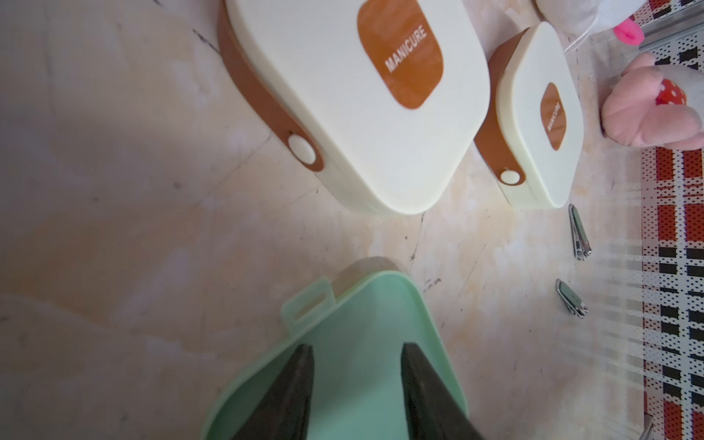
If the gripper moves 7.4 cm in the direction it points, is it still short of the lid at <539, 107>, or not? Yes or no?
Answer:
yes
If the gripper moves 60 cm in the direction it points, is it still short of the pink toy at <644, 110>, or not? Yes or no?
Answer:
no
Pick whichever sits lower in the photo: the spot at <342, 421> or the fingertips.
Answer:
the spot at <342, 421>
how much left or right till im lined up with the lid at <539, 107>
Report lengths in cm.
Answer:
right: 12.3 cm
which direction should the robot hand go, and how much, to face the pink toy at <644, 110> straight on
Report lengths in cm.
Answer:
right: 34.3 cm / up: 6.2 cm
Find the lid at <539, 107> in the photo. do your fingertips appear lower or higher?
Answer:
lower
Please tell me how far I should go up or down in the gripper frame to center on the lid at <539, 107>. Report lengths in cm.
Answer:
up: 7.5 cm
